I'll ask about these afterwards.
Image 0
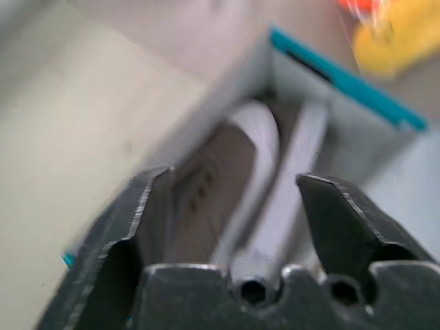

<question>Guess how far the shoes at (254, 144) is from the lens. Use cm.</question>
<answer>19.1 cm.</answer>
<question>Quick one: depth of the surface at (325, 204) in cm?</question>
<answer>8.2 cm.</answer>
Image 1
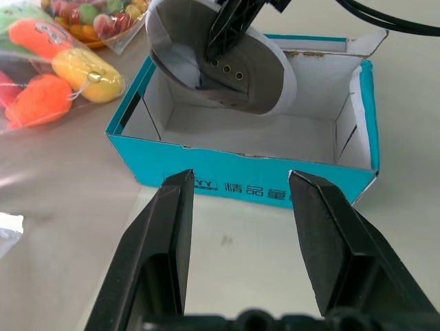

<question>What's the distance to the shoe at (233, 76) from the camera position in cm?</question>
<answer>24.5 cm.</answer>
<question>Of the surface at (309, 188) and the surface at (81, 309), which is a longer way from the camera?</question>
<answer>The surface at (81, 309).</answer>
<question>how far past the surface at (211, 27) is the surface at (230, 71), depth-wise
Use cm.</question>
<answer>3.2 cm.</answer>
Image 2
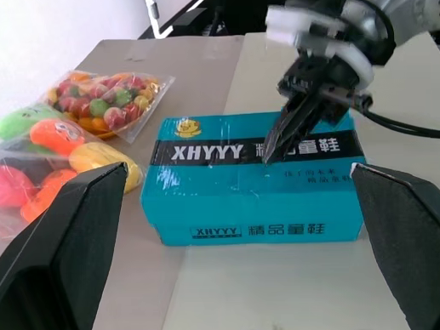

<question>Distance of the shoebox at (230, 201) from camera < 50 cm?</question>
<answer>Yes.</answer>
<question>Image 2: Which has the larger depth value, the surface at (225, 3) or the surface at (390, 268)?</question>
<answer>The surface at (225, 3).</answer>
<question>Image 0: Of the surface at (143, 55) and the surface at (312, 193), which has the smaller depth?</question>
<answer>The surface at (312, 193).</answer>
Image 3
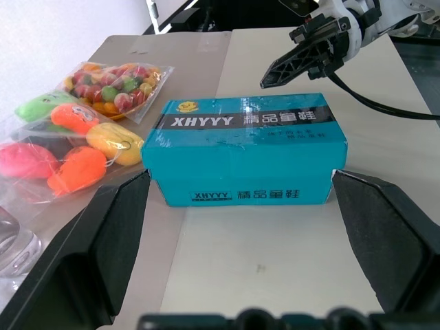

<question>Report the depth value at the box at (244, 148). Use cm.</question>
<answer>27.2 cm.</answer>
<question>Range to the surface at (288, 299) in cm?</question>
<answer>27.5 cm.</answer>
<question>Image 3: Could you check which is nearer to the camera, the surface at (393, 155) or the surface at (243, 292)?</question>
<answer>The surface at (243, 292).</answer>
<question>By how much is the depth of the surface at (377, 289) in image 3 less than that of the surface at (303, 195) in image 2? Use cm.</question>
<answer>21.2 cm.</answer>
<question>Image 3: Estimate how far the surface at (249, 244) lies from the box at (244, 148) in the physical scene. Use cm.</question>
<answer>12.0 cm.</answer>
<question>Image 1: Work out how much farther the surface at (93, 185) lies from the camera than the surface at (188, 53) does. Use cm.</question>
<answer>6.9 cm.</answer>
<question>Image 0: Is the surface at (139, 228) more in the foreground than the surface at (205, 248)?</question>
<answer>Yes.</answer>
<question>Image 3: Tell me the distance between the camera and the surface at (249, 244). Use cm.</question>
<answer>31.7 cm.</answer>
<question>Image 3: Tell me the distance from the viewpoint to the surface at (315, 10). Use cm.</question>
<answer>29.7 cm.</answer>
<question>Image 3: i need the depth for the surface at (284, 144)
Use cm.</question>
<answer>26.7 cm.</answer>
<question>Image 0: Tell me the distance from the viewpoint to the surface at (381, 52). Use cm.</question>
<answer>24.1 cm.</answer>
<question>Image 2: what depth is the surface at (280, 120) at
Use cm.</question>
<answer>30.1 cm.</answer>
